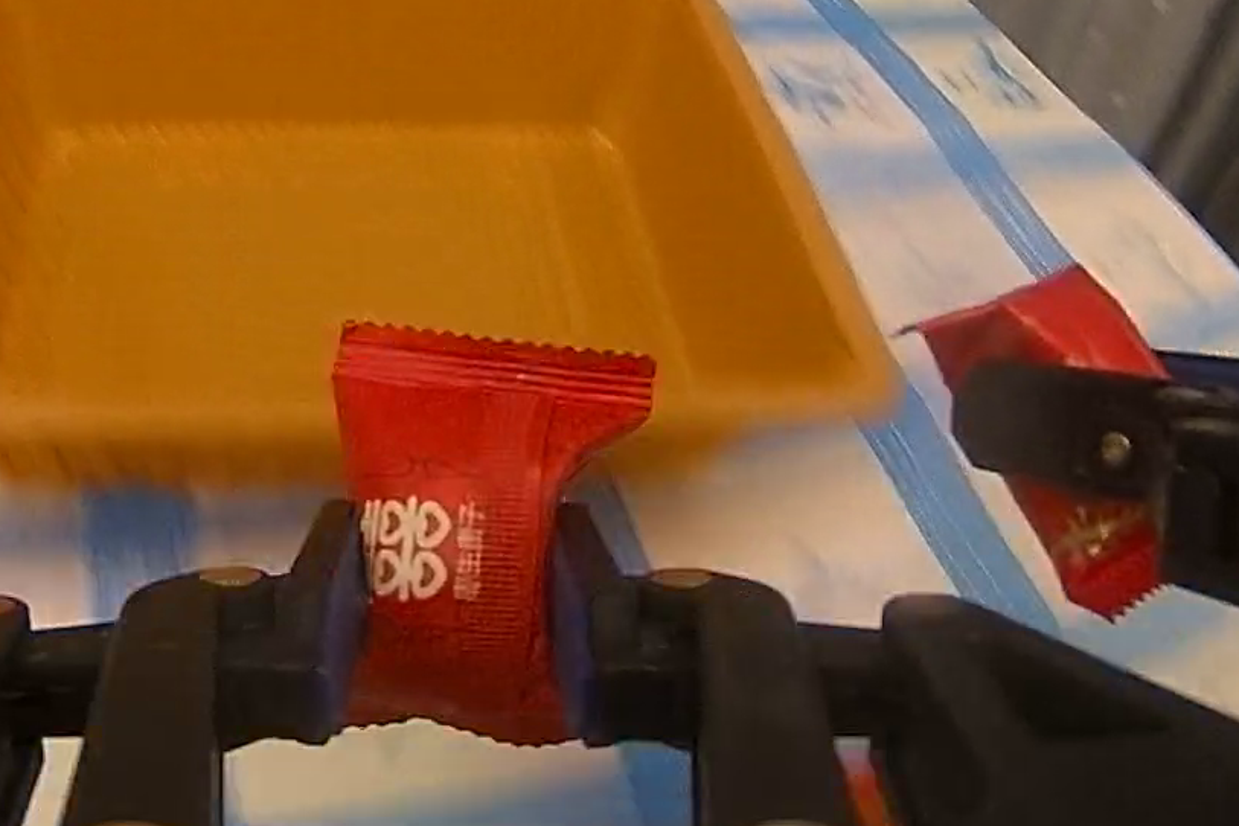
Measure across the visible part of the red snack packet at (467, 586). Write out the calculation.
Real size ≈ 5.1 cm
Opposite edges: (451, 725), (497, 340)
Size in pixels = √((497 - 451)² + (725 - 340)²) = 388 px
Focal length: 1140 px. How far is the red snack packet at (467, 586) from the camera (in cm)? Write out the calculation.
Depth = focal length · real size / size in pixels = 1140 · 5.1 / 388 = 15.0 cm
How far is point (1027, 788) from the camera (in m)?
0.062
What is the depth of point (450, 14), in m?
0.410
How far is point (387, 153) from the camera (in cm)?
42.3
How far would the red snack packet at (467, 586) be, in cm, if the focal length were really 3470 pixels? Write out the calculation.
Depth = focal length · real size / size in pixels = 3470 · 5.1 / 388 = 45.6 cm
